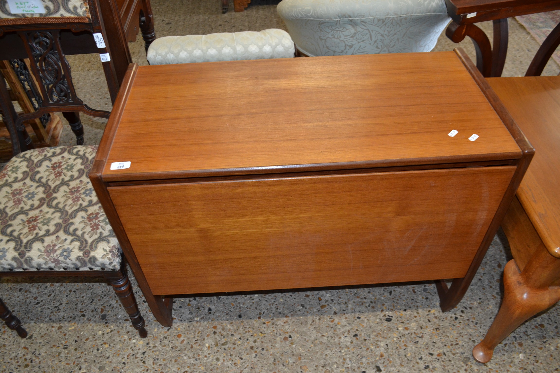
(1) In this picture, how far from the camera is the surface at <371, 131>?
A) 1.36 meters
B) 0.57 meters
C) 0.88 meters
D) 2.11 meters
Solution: A
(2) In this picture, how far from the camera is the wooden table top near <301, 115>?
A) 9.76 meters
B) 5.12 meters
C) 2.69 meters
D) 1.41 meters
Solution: D
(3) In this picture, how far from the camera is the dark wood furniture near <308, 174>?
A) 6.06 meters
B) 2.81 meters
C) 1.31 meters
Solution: C
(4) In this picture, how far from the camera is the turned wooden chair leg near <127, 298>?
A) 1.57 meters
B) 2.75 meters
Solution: A
